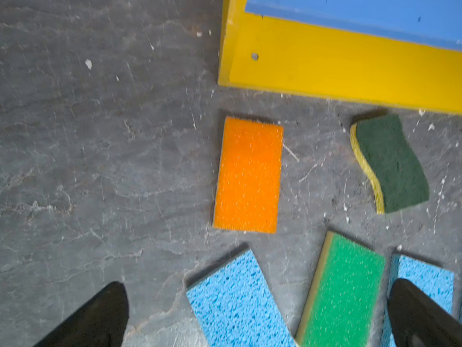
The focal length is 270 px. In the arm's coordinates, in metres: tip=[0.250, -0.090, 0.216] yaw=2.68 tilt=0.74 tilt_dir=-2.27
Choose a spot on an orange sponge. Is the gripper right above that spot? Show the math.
Orange sponge: pixel (250, 160)
Where the gripper would land: (220, 244)
Offset right in the image ≈ 0.030 m
Offset up in the image ≈ 0.084 m
Image right, in the arm's axes = (cos(yaw), sin(yaw)) = (cos(2.68), sin(2.68)) = (-0.895, 0.445)
Image up, in the arm's axes = (-sin(yaw), cos(yaw)) = (-0.445, -0.895)
Move = offset right × image right + offset up × image up = 0.030 × (-0.895, 0.445) + 0.084 × (-0.445, -0.895) = (-0.064, -0.062) m
Target = tip + move = (0.250, -0.090) + (-0.064, -0.062) = (0.186, -0.152) m
Length of the move = √((-0.064)² + (-0.062)²) = 0.089 m
Lined up (within 0.02 m)? 0.089 ≥ 0.02, so no
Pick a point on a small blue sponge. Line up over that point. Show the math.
Small blue sponge: pixel (250, 340)
Where the gripper would land: (220, 244)
Offset right in the image ≈ 0.031 m
Offset up in the image ≈ -0.085 m
Image right, in the arm's axes = (cos(yaw), sin(yaw)) = (cos(2.68), sin(2.68)) = (-0.895, 0.445)
Image up, in the arm's axes = (-sin(yaw), cos(yaw)) = (-0.445, -0.895)
Move = offset right × image right + offset up × image up = 0.031 × (-0.895, 0.445) + (-0.085) × (-0.445, -0.895) = (0.010, 0.090) m
Target = tip + move = (0.250, -0.090) + (0.010, 0.090) = (0.260, 0.000) m
Length of the move = √(0.010² + 0.090²) = 0.091 m
Lined up to begin with (within 0.02 m)? 0.091 ≥ 0.02, so no
